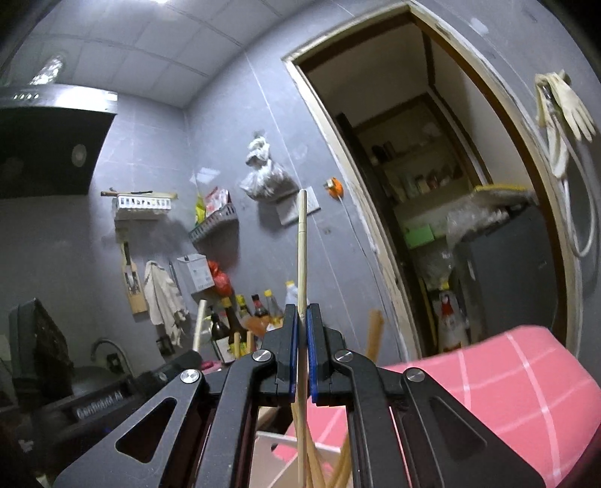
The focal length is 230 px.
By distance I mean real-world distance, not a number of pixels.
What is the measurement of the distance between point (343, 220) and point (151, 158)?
1.020m

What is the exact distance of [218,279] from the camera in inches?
40.11

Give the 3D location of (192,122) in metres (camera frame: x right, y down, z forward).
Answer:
(-0.675, -0.820, 1.202)

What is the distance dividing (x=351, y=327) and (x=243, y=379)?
794 mm

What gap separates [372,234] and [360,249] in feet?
0.209

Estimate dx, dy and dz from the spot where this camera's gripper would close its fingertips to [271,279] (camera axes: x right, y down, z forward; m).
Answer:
(-0.112, 0.082, 0.827)

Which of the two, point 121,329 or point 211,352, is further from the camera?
point 211,352

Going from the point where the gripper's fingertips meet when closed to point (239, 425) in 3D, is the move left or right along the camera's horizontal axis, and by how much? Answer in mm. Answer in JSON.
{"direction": "left", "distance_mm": 18}

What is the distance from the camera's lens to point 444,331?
1.381 meters

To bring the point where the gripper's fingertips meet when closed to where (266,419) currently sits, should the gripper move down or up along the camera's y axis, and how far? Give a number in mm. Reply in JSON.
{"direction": "down", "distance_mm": 334}

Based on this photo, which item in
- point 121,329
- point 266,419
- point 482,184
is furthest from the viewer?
point 482,184

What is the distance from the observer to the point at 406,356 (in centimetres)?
70.0

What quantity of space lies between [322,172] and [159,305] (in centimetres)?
80.1

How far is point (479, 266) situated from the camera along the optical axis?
0.824 meters

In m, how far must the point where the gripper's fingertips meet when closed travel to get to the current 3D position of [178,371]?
0.103

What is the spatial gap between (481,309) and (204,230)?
143.0cm

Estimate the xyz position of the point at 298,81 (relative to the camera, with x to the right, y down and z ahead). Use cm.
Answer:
(-0.1, -74.6, 82.1)

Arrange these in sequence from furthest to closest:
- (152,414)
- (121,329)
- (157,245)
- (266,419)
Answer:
(157,245) > (121,329) > (266,419) > (152,414)

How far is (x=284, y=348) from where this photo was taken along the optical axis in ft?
0.291

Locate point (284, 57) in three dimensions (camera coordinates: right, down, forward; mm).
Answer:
(-70, -954, 841)

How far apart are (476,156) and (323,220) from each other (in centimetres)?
153.8

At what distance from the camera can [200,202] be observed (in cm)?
104.2

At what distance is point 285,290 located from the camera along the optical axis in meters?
0.926

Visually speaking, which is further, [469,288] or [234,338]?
[469,288]

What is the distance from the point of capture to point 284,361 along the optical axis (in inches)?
3.18

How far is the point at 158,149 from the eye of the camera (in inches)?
40.05
